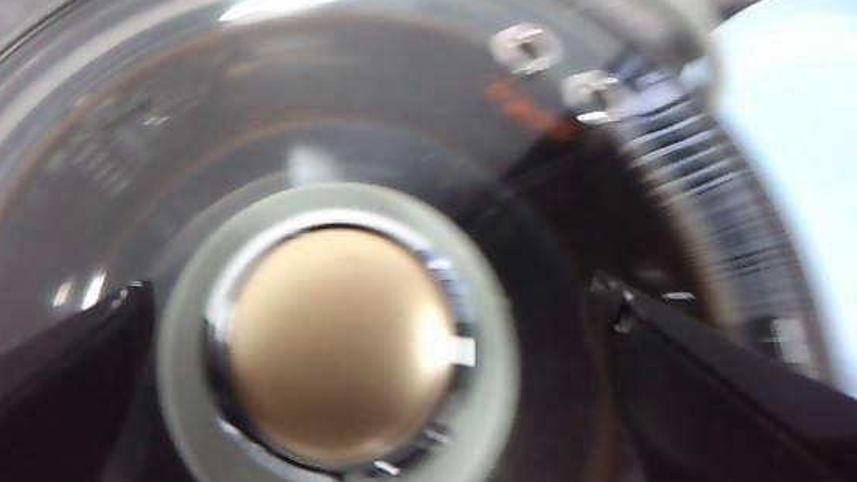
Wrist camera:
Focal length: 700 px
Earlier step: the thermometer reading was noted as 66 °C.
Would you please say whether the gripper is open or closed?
The gripper is open, with its dark fingers apart on either side of the view.
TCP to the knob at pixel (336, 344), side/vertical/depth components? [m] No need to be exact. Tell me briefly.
Approximately 0.01 metres left, 0.00 metres down and 0.01 metres back.
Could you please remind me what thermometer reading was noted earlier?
66 °C
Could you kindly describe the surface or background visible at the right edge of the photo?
It is a pale, light blue and white area that looks blurred.
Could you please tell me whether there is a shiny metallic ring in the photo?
Yes, there is a shiny metallic ring in the photo.
